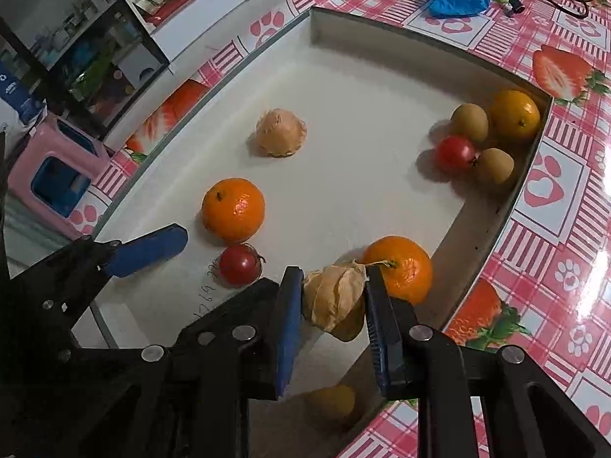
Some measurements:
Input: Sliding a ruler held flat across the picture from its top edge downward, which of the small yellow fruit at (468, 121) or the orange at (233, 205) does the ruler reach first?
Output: the small yellow fruit
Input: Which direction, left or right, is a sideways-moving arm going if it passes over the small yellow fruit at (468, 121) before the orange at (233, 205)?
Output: left
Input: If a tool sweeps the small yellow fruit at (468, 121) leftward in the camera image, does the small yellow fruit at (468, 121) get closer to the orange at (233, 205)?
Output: yes
